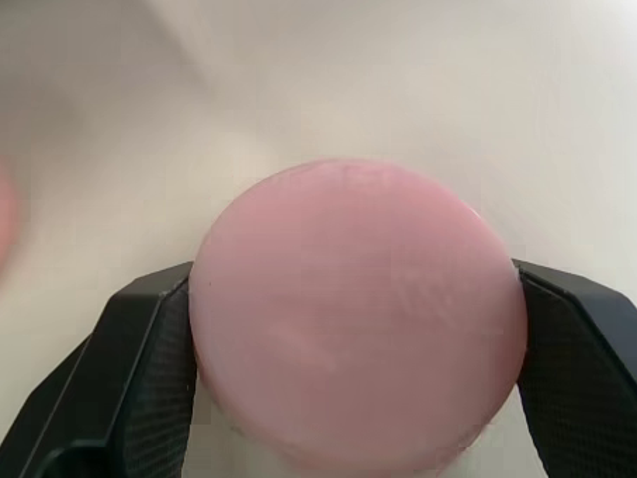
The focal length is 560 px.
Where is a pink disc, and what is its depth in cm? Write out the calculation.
Position in the image: (359, 305)
Edge pixels: (225, 212), (486, 424)
Apparent size = sqrt((486 - 225)^2 + (424 - 212)^2) = 336 px
True size: about 4.8 cm
Distance = focal length * true size / apparent size = 560 * 4.8 / 336 = 8.0 cm
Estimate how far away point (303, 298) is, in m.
0.079
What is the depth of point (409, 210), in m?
0.086
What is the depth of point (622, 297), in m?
0.072
